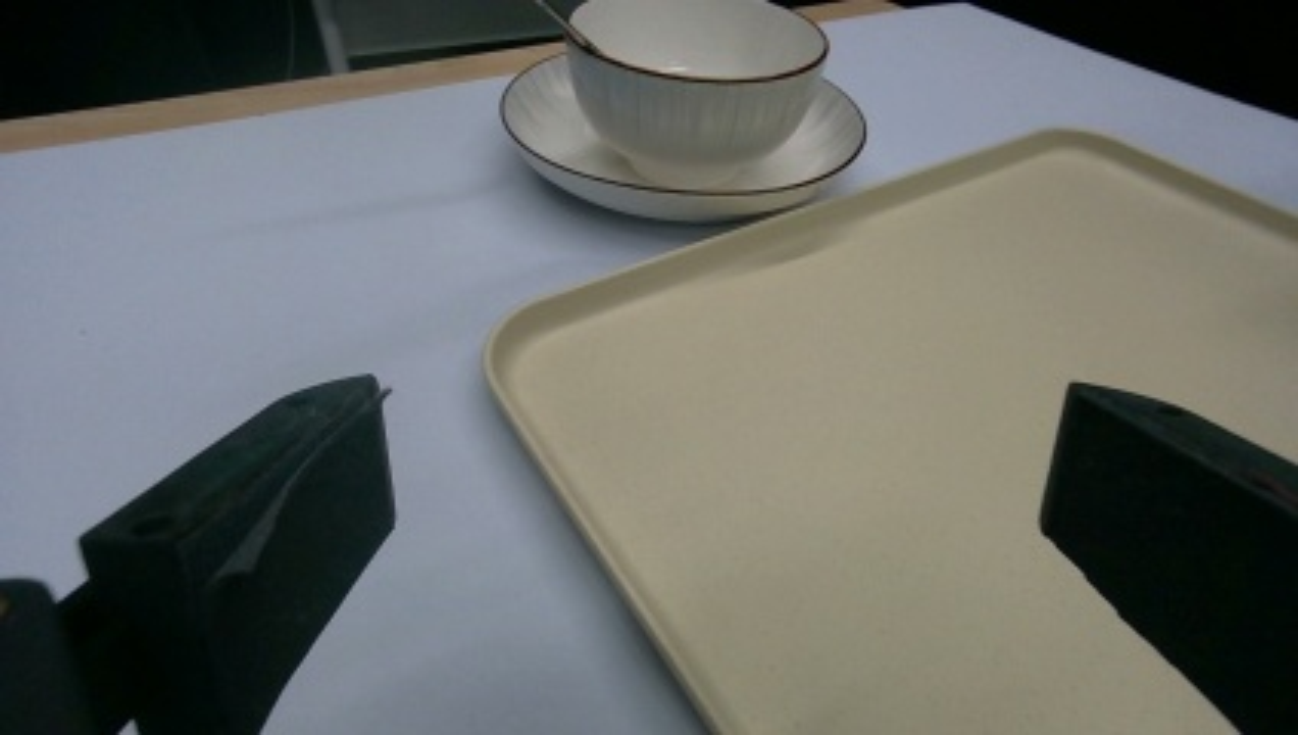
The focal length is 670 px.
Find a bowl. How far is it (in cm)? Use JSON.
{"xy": [696, 81], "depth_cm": 25.3}
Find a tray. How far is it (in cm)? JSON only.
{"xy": [782, 396], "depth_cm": 23.3}
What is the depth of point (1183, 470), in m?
0.071
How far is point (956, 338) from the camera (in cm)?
26.1
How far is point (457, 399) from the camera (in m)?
0.227
